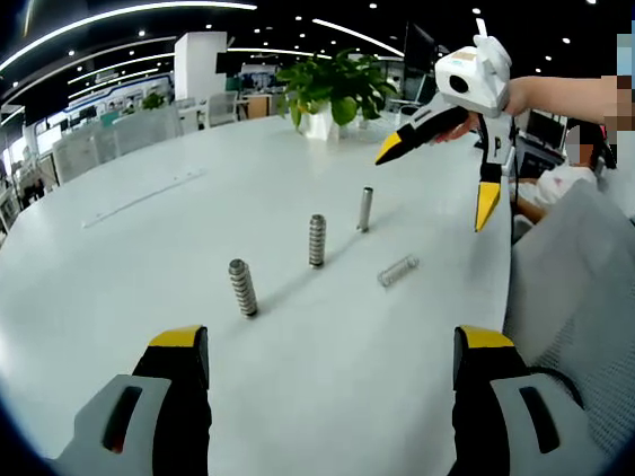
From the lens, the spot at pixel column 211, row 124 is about two hundred fifty-nine centimetres away.
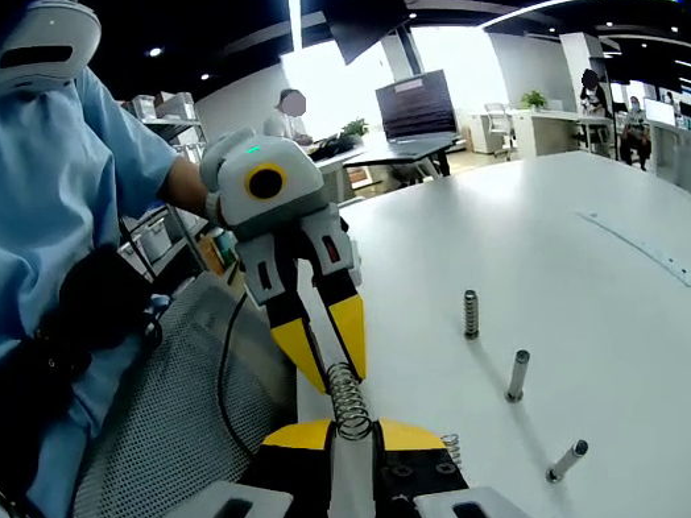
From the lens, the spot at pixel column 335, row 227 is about twenty centimetres away.
